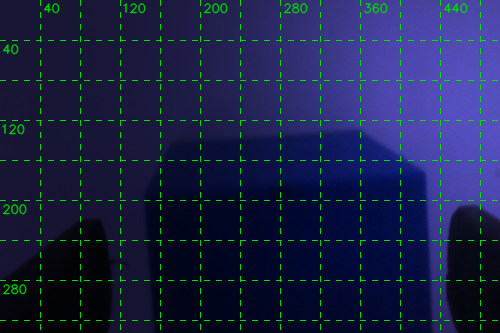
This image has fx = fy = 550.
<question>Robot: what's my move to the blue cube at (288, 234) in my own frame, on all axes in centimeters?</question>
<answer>left by 0.1 cm / up by 1.2 cm / back by 1.1 cm</answer>
